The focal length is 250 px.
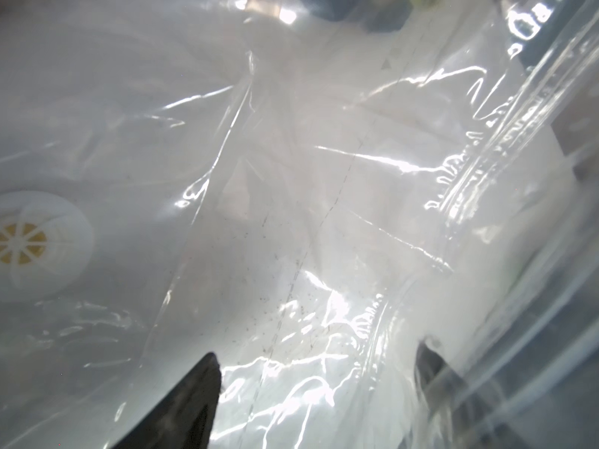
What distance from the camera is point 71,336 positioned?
15.1 centimetres

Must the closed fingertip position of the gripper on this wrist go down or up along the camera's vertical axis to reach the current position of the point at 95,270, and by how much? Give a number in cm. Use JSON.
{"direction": "up", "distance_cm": 2.3}

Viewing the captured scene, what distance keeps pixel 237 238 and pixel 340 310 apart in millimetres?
100

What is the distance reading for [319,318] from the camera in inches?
7.94

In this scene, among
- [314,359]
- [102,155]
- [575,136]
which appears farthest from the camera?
[575,136]

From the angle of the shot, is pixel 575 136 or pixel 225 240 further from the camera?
pixel 575 136

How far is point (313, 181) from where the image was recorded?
0.217m

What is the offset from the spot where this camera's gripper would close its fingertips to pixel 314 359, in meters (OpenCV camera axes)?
(0.005, 0.048, 0.099)

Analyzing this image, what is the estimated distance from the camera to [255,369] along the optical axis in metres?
0.181

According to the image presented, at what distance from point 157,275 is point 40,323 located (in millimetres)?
57

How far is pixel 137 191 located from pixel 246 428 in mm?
163

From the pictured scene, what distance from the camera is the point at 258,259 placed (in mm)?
192

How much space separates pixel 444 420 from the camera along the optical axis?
8.0cm

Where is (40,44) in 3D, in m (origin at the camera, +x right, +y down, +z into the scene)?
(-0.160, -0.105, 0.166)

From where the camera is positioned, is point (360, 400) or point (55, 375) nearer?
point (55, 375)

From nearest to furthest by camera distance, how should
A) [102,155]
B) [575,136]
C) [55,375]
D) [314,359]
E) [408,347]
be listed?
[55,375], [102,155], [314,359], [408,347], [575,136]

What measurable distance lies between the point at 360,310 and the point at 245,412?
4.29 inches

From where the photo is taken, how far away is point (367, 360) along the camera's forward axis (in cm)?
21.0

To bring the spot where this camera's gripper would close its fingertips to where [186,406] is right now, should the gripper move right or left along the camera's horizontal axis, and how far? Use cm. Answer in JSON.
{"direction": "left", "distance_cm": 3.9}

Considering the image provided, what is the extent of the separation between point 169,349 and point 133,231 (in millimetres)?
73

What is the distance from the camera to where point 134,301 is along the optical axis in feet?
0.534

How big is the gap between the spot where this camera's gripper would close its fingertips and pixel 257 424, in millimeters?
117

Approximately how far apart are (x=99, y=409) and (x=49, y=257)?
0.276ft

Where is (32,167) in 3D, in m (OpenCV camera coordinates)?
(-0.153, -0.031, 0.156)

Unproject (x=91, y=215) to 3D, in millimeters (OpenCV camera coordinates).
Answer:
(-125, -5, 162)

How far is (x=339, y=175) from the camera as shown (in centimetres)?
22.7

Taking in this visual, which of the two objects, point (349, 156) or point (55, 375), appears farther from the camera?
point (349, 156)
